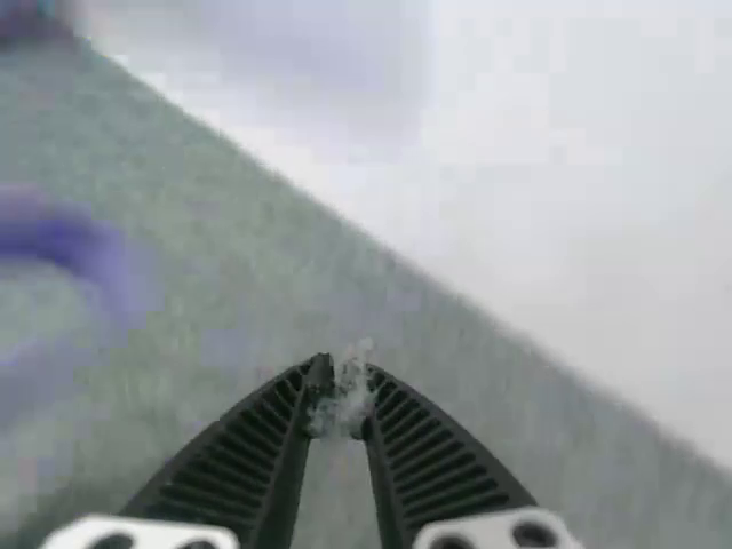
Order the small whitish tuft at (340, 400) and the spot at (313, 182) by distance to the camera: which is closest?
small whitish tuft at (340, 400)
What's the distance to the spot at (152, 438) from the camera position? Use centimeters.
29
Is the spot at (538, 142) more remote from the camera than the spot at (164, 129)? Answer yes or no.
No.
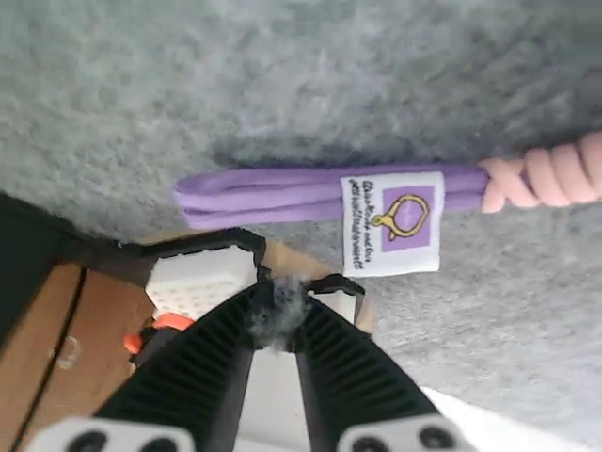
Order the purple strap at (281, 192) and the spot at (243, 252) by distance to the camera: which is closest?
purple strap at (281, 192)
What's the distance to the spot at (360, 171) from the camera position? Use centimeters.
13
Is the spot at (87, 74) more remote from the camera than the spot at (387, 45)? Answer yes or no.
Yes.
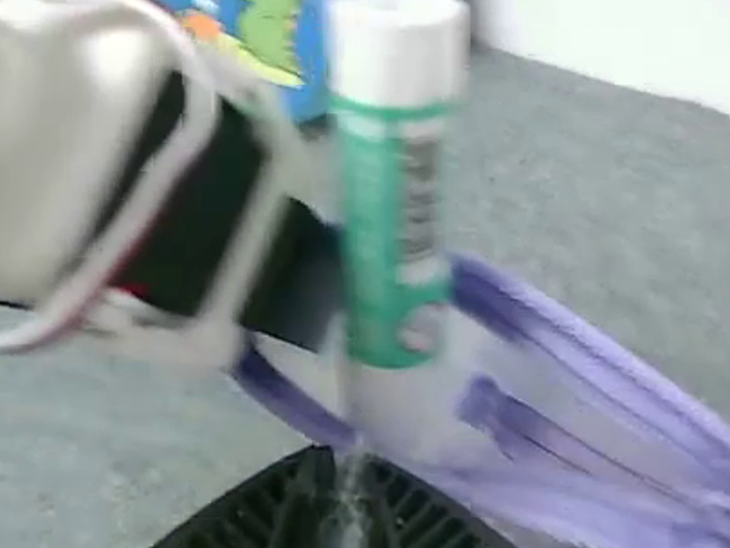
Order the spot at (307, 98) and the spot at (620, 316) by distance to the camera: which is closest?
spot at (620, 316)
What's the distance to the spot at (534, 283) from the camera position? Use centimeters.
42
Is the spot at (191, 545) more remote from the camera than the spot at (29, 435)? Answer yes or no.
No.
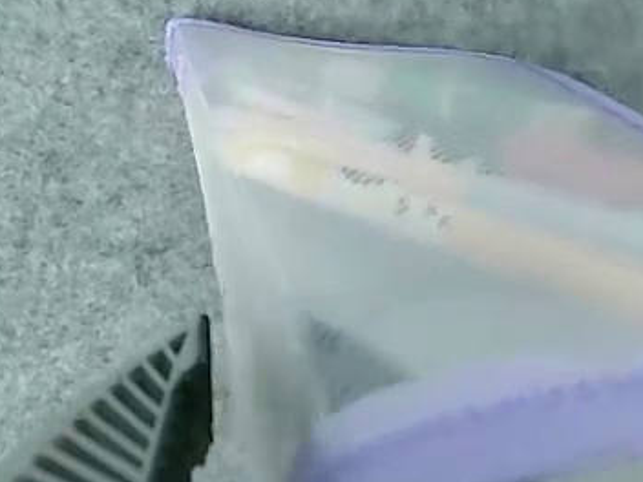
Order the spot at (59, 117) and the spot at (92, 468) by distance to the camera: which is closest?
spot at (92, 468)
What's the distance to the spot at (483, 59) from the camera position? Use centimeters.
29
